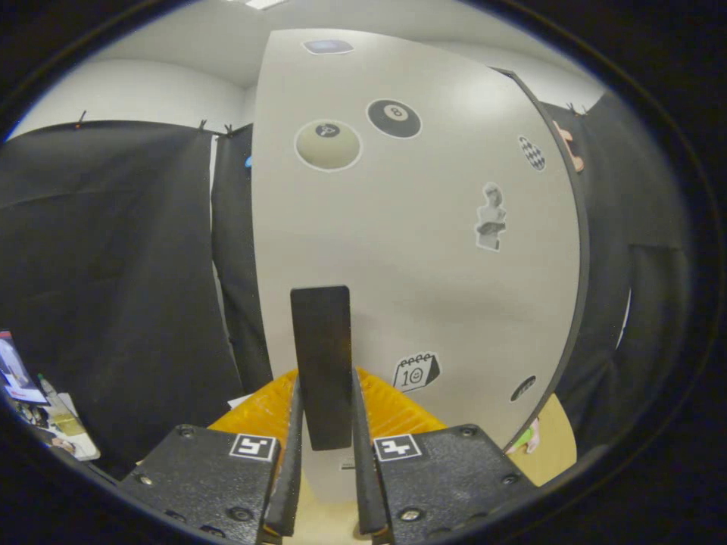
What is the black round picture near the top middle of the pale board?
An 8-ball sticker

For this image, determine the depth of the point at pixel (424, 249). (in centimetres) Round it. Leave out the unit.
17

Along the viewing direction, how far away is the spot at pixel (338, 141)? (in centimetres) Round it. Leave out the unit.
15

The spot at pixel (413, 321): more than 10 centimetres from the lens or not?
Yes.

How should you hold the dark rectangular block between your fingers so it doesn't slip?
With a firm, steady grip

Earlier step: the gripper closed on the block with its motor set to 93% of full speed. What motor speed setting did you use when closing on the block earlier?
The motor was set to 93% of full speed.

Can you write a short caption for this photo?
A robot gripper holds a dark block in front of a pale board decorated with stickers.

